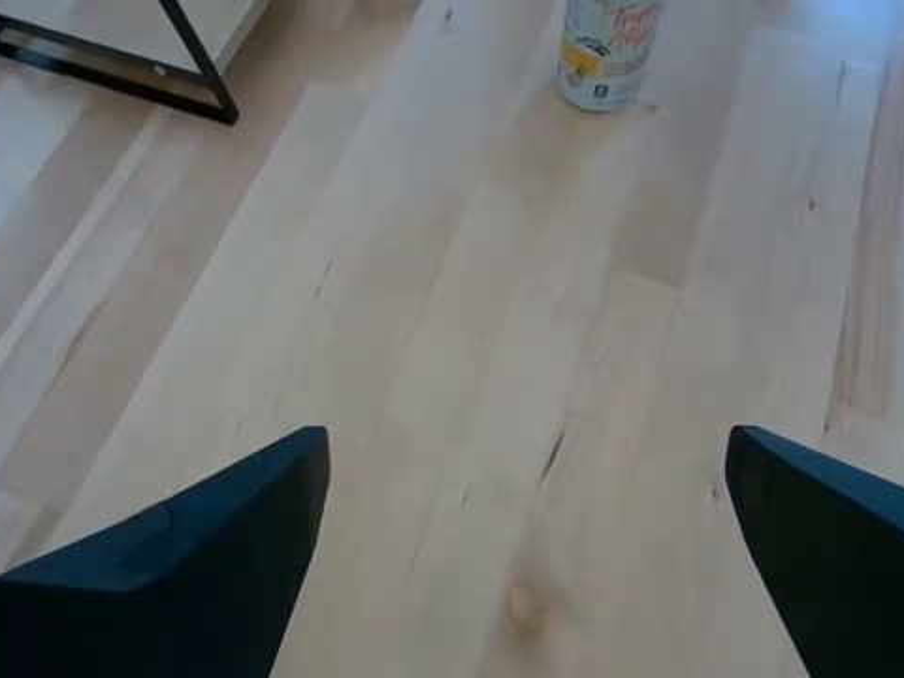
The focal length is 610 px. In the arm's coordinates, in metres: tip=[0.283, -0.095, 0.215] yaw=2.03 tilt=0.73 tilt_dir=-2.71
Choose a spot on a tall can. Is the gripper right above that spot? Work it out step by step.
Tall can: at (592, 74)
Going straight down, the gripper lands at: (477, 544)
Error right in the image ≈ 0.076 m
Error up in the image ≈ 0.282 m
Image right, in the arm's axes = (cos(yaw), sin(yaw)) = (cos(2.03), sin(2.03)) = (-0.443, 0.896)
Image up, in the arm's axes = (-sin(yaw), cos(yaw)) = (-0.896, -0.443)
Move = error right · image right + error up · image up = 0.076 · (-0.443, 0.896) + 0.282 · (-0.896, -0.443) = (-0.286, -0.057) m
New position = tip + move = (0.283, -0.095) + (-0.286, -0.057) = (-0.003, -0.152) m
Length of the move = √((-0.286)² + (-0.057)²) = 0.292 m
Lined up (within 0.02 m)? 0.292 ≥ 0.02, so no
